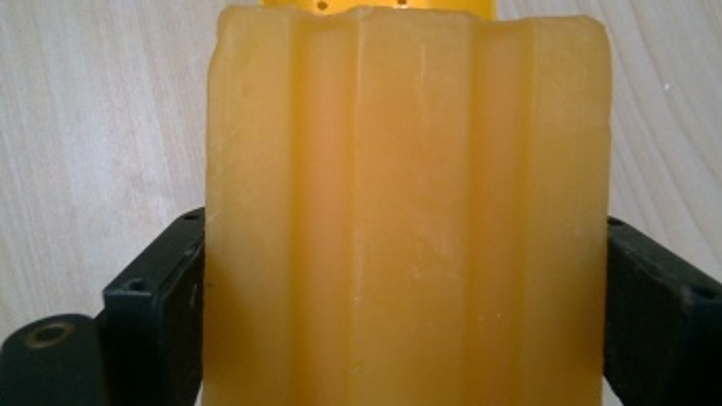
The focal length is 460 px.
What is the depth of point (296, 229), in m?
0.074
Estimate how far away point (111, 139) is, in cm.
19.2
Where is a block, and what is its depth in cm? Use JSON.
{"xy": [409, 134], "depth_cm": 7.1}
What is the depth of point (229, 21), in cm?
7.4
